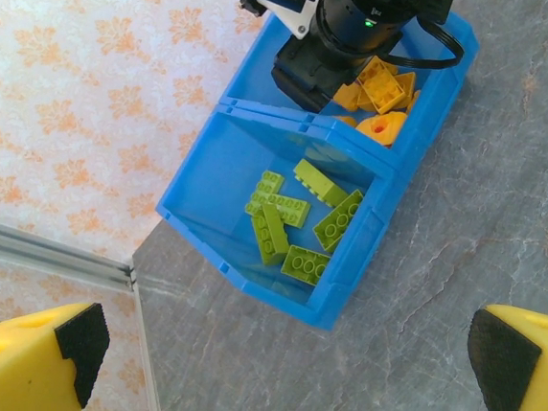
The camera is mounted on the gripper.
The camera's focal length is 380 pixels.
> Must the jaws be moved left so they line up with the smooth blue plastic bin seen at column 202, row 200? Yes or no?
Yes.
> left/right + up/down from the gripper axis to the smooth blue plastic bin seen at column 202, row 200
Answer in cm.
Shift 10.9 cm left and 15.7 cm down.
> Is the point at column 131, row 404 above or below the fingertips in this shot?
The point at column 131, row 404 appears below the fingertips in the shot.
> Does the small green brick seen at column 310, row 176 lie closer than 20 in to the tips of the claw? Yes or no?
Yes.
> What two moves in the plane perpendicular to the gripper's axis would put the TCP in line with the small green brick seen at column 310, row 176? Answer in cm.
Shift 2.4 cm right and 10.5 cm down.
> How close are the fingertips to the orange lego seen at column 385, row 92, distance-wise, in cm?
33.4 cm, roughly.
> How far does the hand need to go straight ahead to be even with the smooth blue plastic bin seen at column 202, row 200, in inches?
13.7 in or so.
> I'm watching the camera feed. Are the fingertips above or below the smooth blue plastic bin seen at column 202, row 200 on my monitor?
The fingertips appear below the smooth blue plastic bin seen at column 202, row 200 in the frame.
